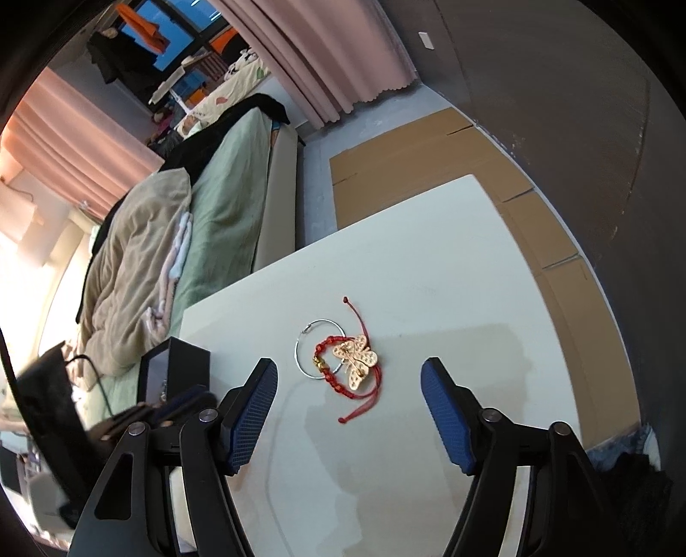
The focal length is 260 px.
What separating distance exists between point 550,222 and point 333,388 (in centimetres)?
72.5

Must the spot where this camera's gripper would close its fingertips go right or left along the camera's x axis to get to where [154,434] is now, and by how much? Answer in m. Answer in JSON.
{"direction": "left", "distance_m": 0.068}

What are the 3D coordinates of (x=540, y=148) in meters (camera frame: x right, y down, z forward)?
(0.518, -0.391, 0.482)

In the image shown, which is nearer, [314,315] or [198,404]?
[198,404]

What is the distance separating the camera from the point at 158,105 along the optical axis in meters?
1.456

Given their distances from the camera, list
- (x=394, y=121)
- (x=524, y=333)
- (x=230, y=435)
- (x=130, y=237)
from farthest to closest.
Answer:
(x=394, y=121)
(x=130, y=237)
(x=524, y=333)
(x=230, y=435)

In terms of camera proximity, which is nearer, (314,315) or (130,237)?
(314,315)

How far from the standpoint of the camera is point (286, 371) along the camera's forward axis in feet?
0.742

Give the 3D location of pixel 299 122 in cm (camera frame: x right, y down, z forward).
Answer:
(-28.8, -103.9, 133.4)

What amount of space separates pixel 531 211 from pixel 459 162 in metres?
0.337

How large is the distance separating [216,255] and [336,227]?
21.04 inches

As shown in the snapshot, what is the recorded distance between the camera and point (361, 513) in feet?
0.459

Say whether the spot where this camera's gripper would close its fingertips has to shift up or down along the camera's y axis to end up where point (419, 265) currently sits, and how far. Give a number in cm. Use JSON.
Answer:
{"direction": "up", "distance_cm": 6.0}

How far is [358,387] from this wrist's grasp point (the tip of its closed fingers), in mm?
66

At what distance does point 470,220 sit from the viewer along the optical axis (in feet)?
0.631

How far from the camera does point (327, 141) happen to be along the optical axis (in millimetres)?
1318

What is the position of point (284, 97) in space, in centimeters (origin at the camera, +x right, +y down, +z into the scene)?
(-35.2, -112.5, 116.8)

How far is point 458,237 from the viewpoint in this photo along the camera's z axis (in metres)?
0.193

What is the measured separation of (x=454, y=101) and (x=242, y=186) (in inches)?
40.10

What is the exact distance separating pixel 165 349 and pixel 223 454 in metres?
0.283

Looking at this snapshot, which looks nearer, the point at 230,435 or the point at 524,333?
the point at 230,435

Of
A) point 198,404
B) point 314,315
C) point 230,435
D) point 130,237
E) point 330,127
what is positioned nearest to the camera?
point 230,435

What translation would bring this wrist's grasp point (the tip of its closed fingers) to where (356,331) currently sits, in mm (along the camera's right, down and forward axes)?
(6, -7, 78)

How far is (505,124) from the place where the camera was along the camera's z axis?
603 mm

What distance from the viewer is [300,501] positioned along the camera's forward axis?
0.536 ft

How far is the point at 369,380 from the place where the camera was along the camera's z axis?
185 millimetres

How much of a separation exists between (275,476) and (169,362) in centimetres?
16.2
